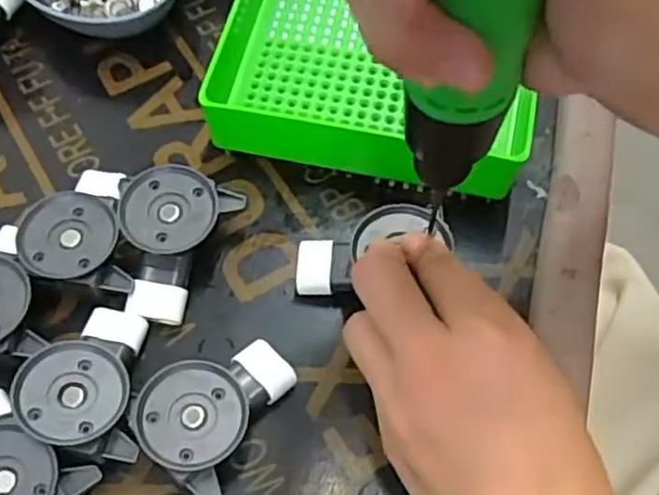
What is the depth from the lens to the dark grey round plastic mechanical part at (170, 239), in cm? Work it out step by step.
Edge pixels: (178, 165), (178, 325)
Physical span parallel to the image plane ≈ 7.2 cm
Apparent span = 325 − 165 = 160 px
Focal length ≈ 690 px
Distance from the camera = focal length × physical span / apparent span = 690 × 7.2 / 160 = 31.1 cm
